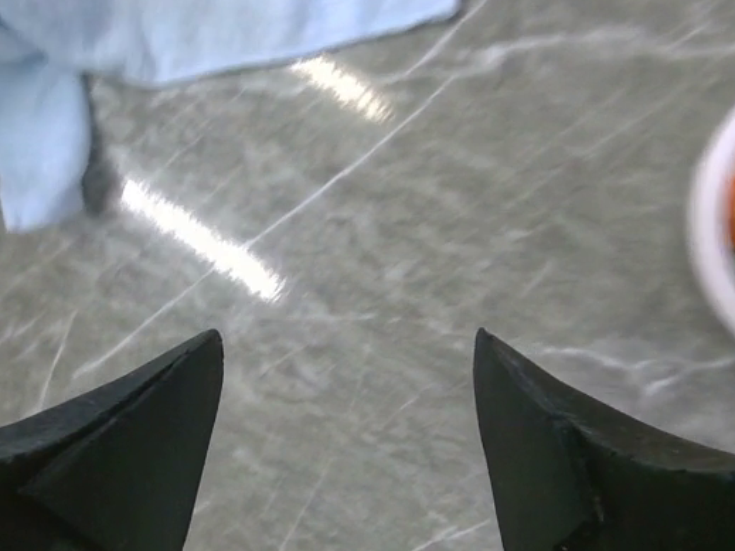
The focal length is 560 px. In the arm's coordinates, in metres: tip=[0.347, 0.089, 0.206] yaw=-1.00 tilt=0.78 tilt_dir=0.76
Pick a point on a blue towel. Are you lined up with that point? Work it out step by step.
Blue towel: pixel (6, 17)
Spot straight below the gripper: (419, 268)
Offset right in the picture ≈ -0.256 m
Offset up in the picture ≈ 0.157 m
Picture right, in the arm's axes = (cos(yaw), sin(yaw)) = (cos(-1.00), sin(-1.00)) = (0.540, -0.841)
Picture up, in the arm's axes = (-sin(yaw), cos(yaw)) = (0.841, 0.540)
Move = offset right × picture right + offset up × picture up = -0.256 × (0.540, -0.841) + 0.157 × (0.841, 0.540) = (-0.006, 0.300) m
Goal = tip + move = (0.347, 0.089) + (-0.006, 0.300) = (0.341, 0.389) m
Distance to move = √((-0.006)² + 0.300²) = 0.300 m
Lined up (within 0.02 m)? 0.300 ≥ 0.02, so no
